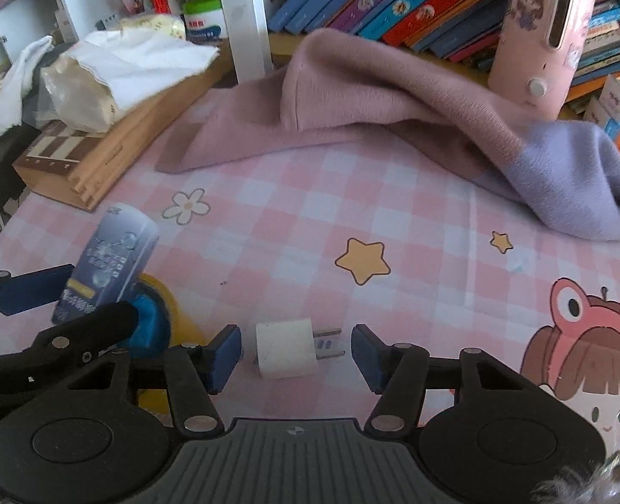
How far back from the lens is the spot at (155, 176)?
26.0cm.
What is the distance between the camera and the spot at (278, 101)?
25.1cm.
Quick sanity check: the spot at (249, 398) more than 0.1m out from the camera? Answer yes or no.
Yes.
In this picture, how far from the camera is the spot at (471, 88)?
20.0cm.
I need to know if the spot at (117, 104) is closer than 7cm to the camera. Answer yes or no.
No.
